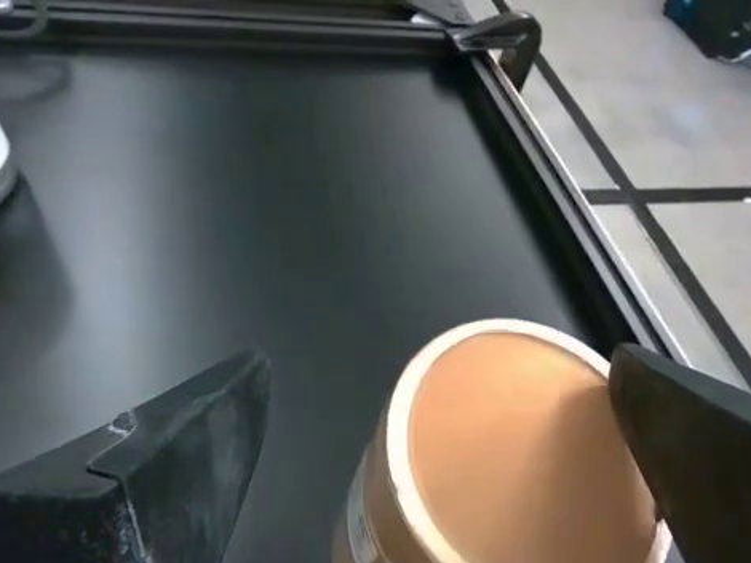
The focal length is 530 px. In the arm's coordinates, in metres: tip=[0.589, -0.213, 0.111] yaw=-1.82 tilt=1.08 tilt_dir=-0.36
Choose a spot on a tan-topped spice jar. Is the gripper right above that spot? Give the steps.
Tan-topped spice jar: at (516, 440)
Going straight down, the gripper lands at: (451, 372)
Offset right in the image ≈ 0.012 m
Offset up in the image ≈ -0.015 m
Image right, in the arm's axes = (cos(yaw), sin(yaw)) = (cos(-1.82), sin(-1.82)) = (-0.247, -0.969)
Image up, in the arm's axes = (-sin(yaw), cos(yaw)) = (0.969, -0.247)
Move = offset right * image right + offset up * image up = 0.012 * (-0.247, -0.969) + (-0.015) * (0.969, -0.247) = (-0.017, -0.008) m
Target = tip + move = (0.589, -0.213) + (-0.017, -0.008) = (0.572, -0.221) m
Distance to move = sqrt((-0.017)^2 + (-0.008)^2) = 0.019 m
Lined up (within 0.02 m)? 0.019 < 0.02, so yes
